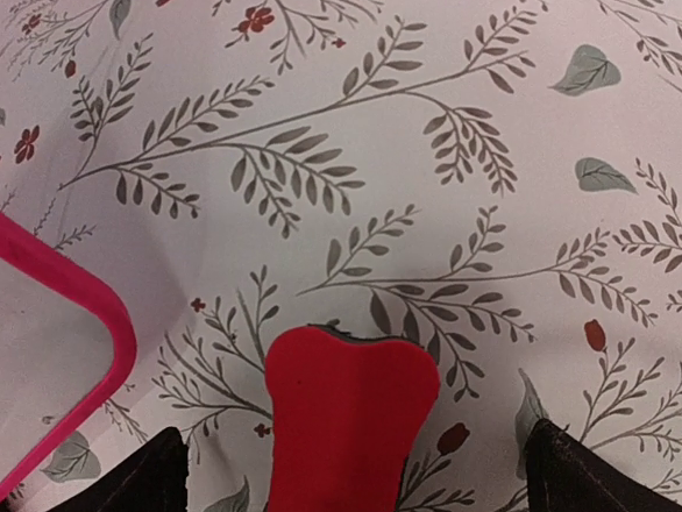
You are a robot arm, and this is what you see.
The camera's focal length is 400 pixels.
From the camera, how far is the spot at (453, 240)? Reply in plain English.
Answer: That's 0.104 m.
Is the red eraser more in the foreground than the spot at (445, 89)? Yes or no?
Answer: yes
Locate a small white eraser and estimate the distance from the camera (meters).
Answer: I don't see any small white eraser in this image.
